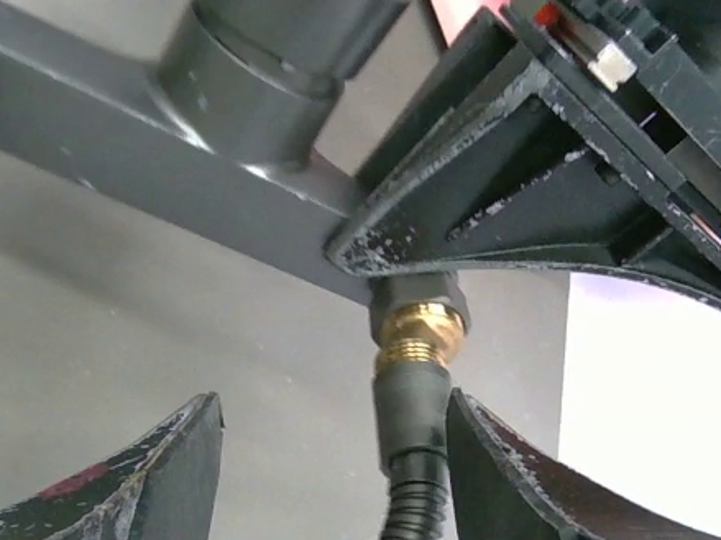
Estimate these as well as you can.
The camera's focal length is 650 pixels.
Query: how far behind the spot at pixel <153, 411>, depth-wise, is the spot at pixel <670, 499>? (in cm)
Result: 33.7 centimetres.
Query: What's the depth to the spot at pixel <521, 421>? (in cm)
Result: 59.2 centimetres.
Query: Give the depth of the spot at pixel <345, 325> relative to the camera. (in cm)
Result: 39.7 centimetres.
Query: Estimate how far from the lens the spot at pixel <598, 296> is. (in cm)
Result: 74.4 centimetres.
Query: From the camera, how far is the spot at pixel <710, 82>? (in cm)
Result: 16.4 centimetres.
